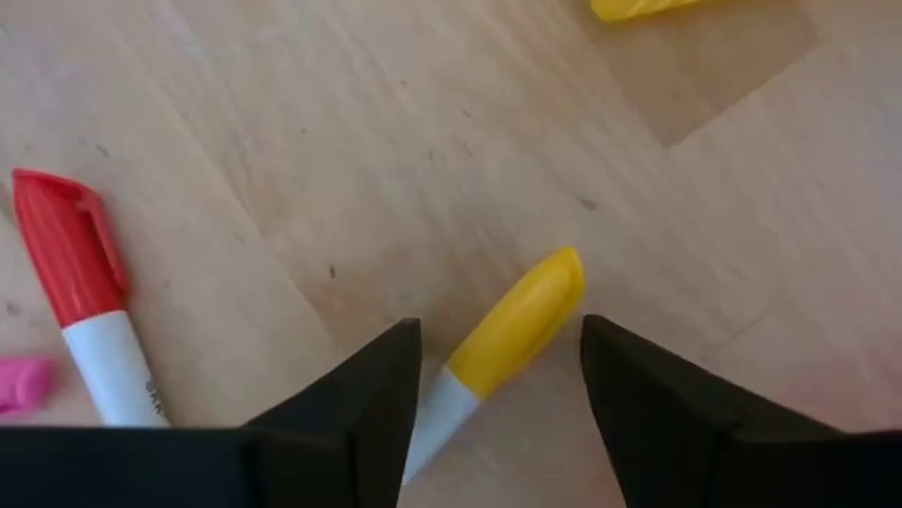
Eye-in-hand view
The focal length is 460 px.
If a sideways scanning beam hits the yellow-capped marker at pixel column 510, row 332 after the red-capped marker at pixel column 82, row 294, is it travelling toward the left or right?
[A] right [B] left
[A]
If the box drawn around the red-capped marker at pixel column 82, row 294 is expanded until it covers the yellow-capped marker at pixel column 510, row 332 too, which vertical edge of the box stays where it was, the right or left one?
[A] left [B] right
[A]
